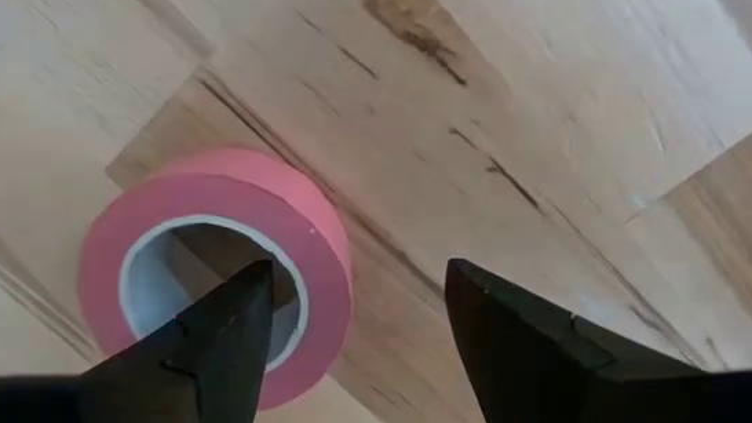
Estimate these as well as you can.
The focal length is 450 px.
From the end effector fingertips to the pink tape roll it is 1.5 in.
